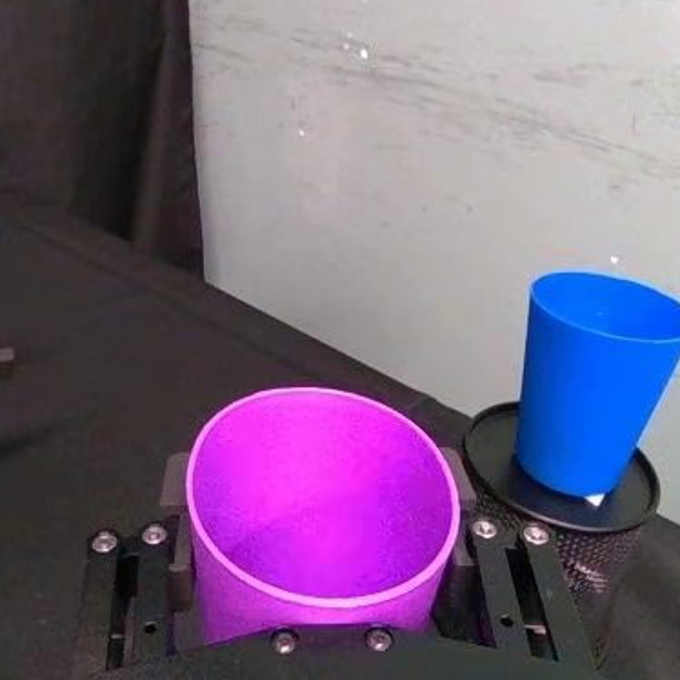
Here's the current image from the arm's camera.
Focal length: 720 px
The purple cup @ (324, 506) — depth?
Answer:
16.7 centimeters.
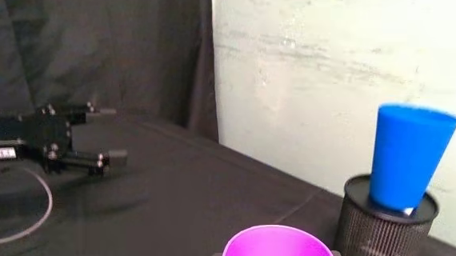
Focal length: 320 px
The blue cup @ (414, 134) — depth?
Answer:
24.1 centimeters.
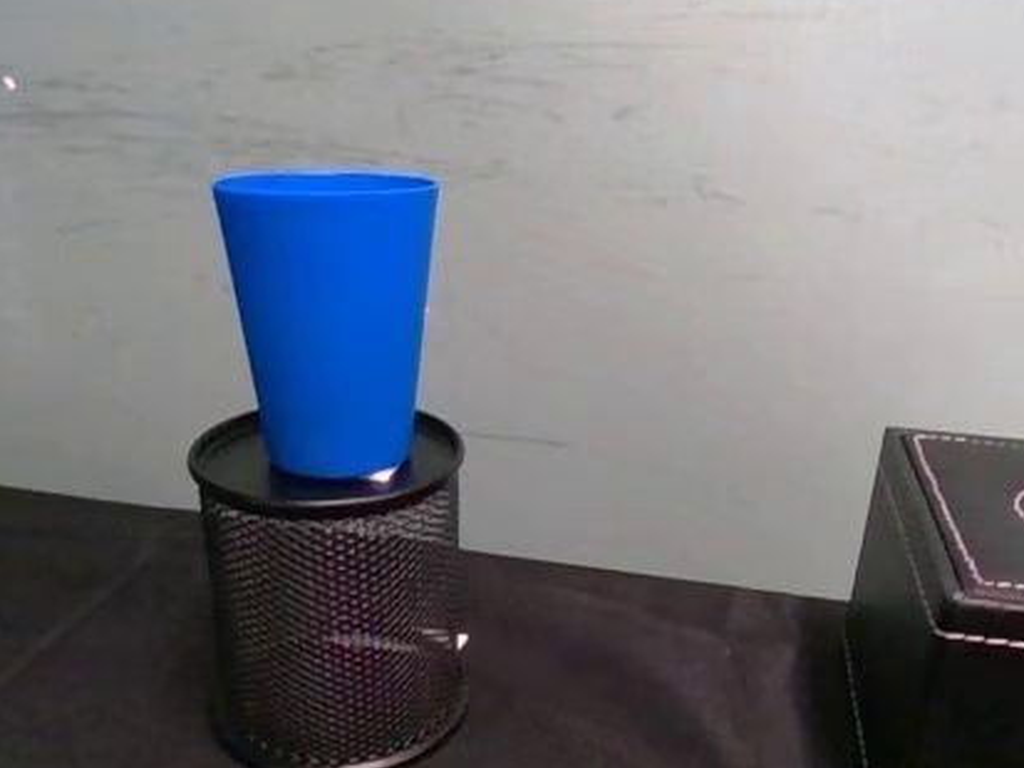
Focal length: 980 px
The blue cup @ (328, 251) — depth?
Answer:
25.1 centimeters.
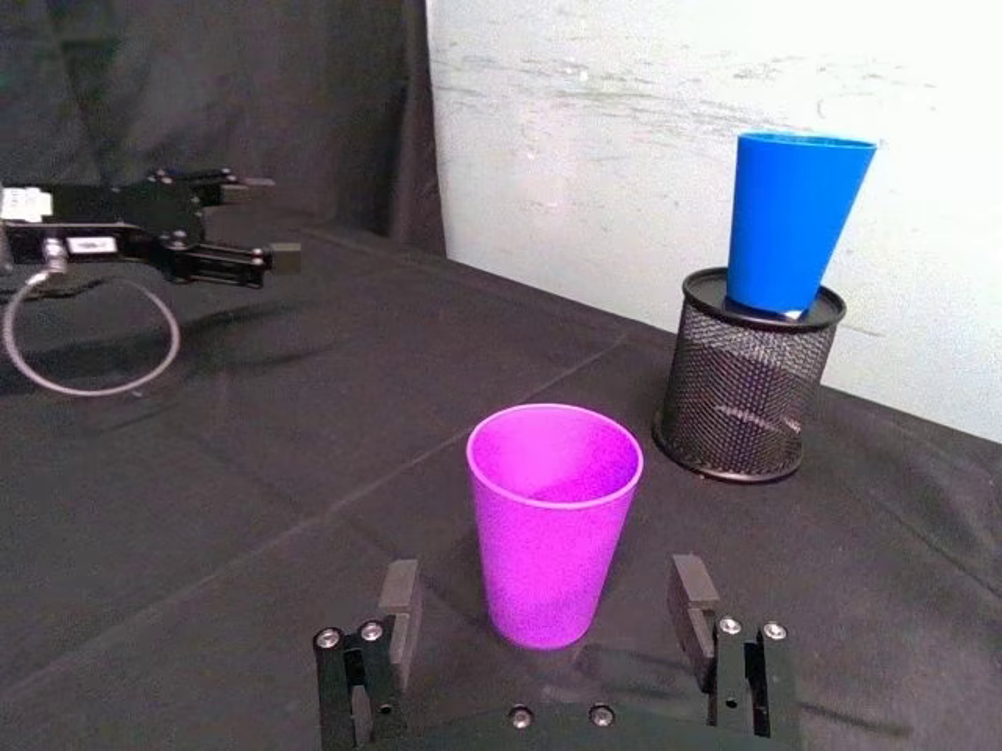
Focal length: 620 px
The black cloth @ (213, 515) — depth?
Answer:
30.3 centimeters.
